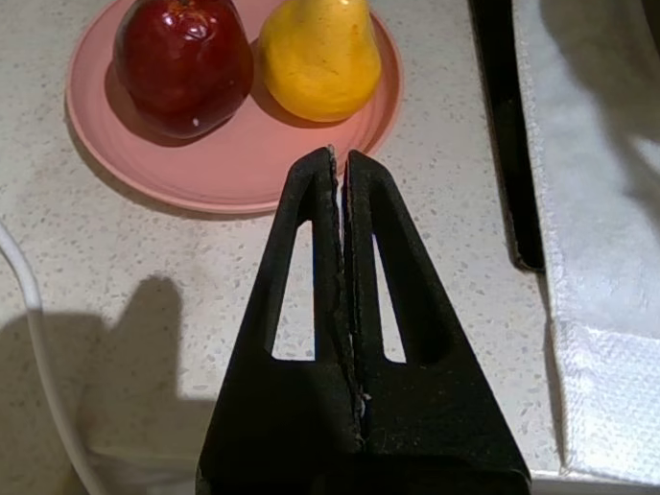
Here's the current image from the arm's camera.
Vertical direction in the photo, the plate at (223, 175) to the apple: up.
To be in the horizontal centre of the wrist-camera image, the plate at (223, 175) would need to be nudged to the right.
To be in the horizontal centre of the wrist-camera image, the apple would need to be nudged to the right.
